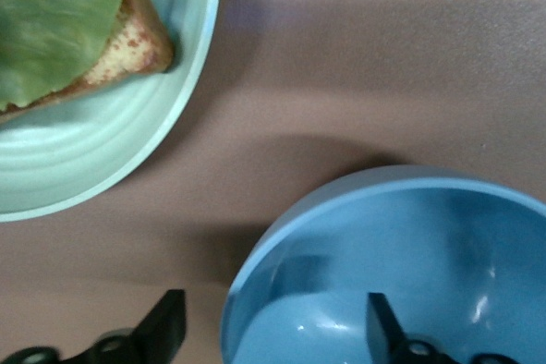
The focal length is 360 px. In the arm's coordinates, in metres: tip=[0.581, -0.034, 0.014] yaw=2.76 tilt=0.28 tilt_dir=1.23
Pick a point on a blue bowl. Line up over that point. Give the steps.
Blue bowl: pixel (481, 271)
Going straight down, the gripper lands at: (276, 315)
Offset right in the image ≈ 0.093 m
Offset up in the image ≈ 0.020 m
Image right, in the arm's axes = (cos(yaw), sin(yaw)) = (cos(2.76), sin(2.76)) = (-0.928, 0.372)
Image up, in the arm's axes = (-sin(yaw), cos(yaw)) = (-0.372, -0.928)
Move = offset right × image right + offset up × image up = 0.093 × (-0.928, 0.372) + 0.020 × (-0.372, -0.928) = (-0.094, 0.016) m
Target = tip + move = (0.581, -0.034) + (-0.094, 0.016) = (0.487, -0.018) m
Length of the move = √((-0.094)² + 0.016²) = 0.095 m
Lined up before moving (within 0.02 m)? 0.095 ≥ 0.02, so no
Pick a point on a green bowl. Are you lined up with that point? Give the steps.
Green bowl: pixel (65, 152)
Going straight down, the gripper lands at: (276, 315)
Offset right in the image ≈ -0.085 m
Offset up in the image ≈ 0.077 m
Image right, in the arm's axes = (cos(yaw), sin(yaw)) = (cos(2.76), sin(2.76)) = (-0.928, 0.372)
Image up, in the arm's axes = (-sin(yaw), cos(yaw)) = (-0.372, -0.928)
Move = offset right × image right + offset up × image up = -0.085 × (-0.928, 0.372) + 0.077 × (-0.372, -0.928) = (0.050, -0.103) m
Target = tip + move = (0.581, -0.034) + (0.050, -0.103) = (0.631, -0.137) m
Length of the move = √(0.050² + (-0.103)²) = 0.114 m
Lined up (within 0.02 m)? 0.114 ≥ 0.02, so no
